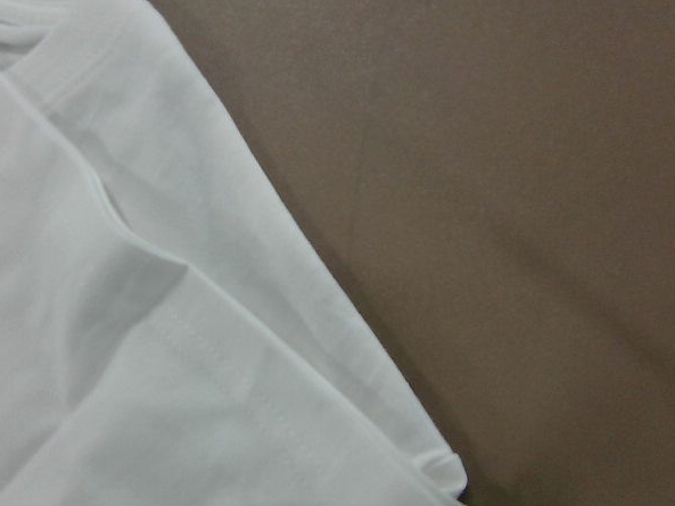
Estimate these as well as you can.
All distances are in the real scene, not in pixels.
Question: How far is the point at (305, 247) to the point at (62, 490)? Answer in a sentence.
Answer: My estimate is 102 millimeters.

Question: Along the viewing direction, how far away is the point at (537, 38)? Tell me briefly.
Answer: 163 millimeters or so.

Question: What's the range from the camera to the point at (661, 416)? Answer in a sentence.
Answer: I'd estimate 142 millimeters.

